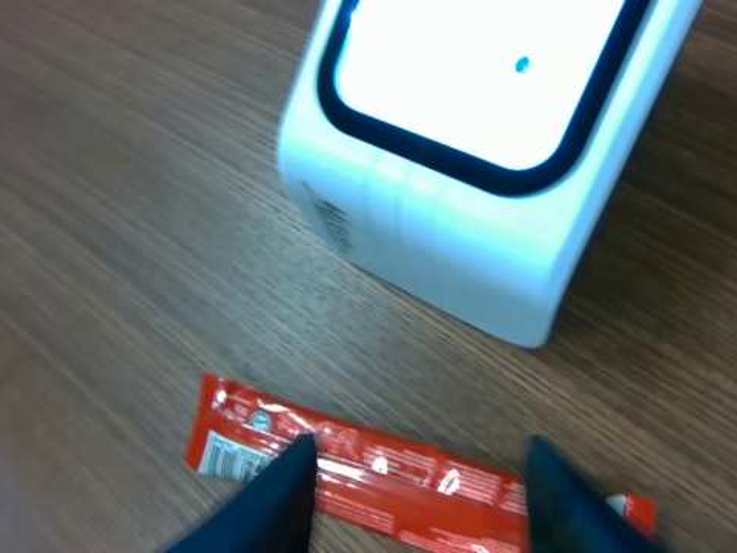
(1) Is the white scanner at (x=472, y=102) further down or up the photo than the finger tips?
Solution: up
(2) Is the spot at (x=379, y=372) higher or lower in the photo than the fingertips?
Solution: higher
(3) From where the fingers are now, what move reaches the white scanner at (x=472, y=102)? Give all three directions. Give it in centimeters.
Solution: 1.2 cm to the right; 6.0 cm up; 5.0 cm forward
